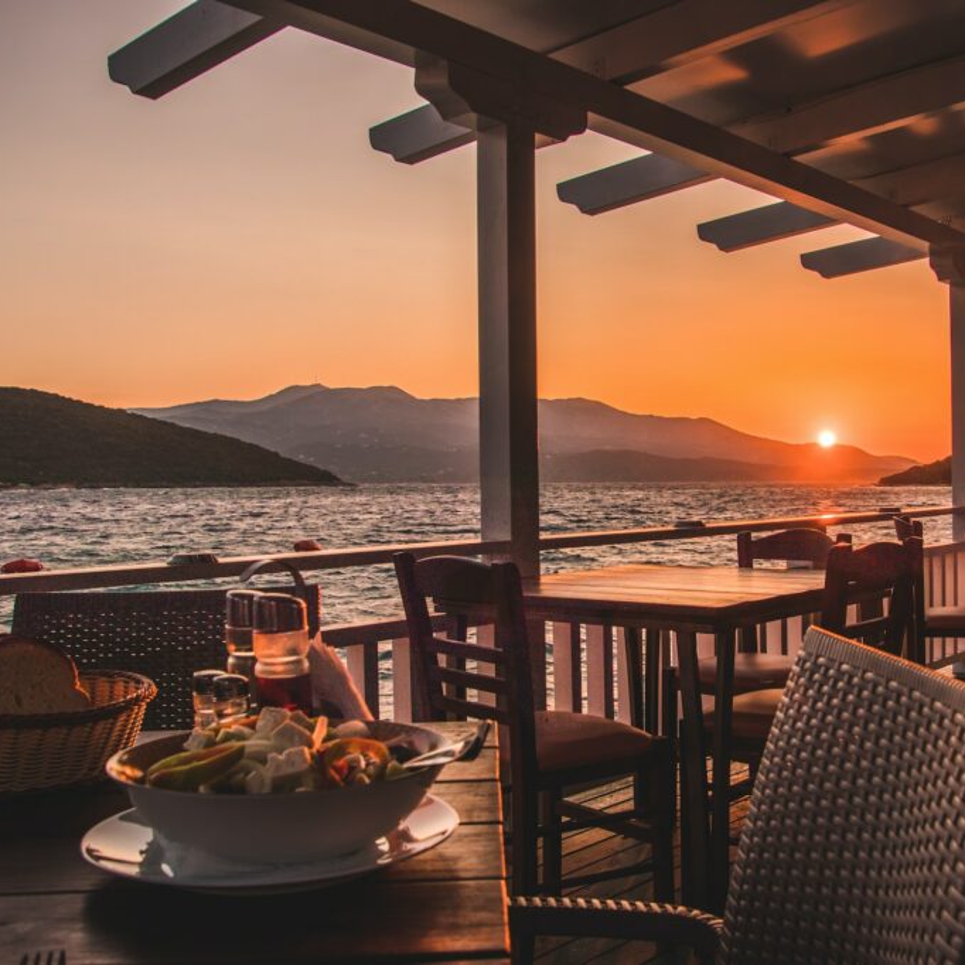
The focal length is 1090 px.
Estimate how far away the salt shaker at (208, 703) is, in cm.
120.8
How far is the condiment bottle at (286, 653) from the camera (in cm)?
124.2
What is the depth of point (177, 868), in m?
0.957
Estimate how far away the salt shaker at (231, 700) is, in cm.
121.0
